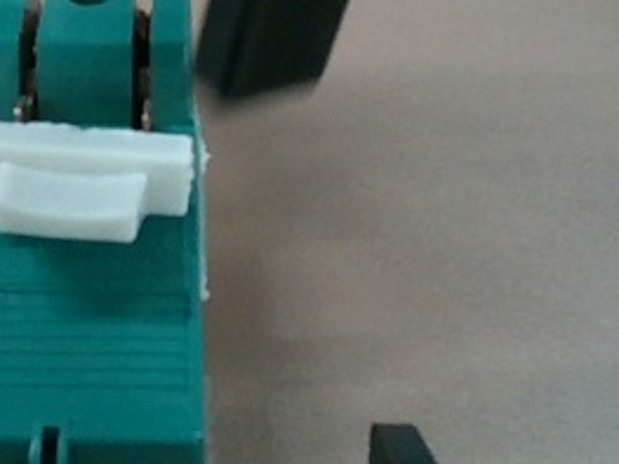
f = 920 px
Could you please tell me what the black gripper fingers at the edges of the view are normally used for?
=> They are normally used for grasping and holding objects.
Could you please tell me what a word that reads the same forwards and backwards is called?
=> A palindrome
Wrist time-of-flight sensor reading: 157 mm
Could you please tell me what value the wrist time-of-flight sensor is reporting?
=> The wrist time-of-flight sensor is reporting 157 mm.
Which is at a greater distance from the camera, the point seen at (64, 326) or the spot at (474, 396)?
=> spot at (474, 396)
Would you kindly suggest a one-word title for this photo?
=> Closeup
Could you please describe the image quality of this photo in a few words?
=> Soft, grainy and slightly blurry
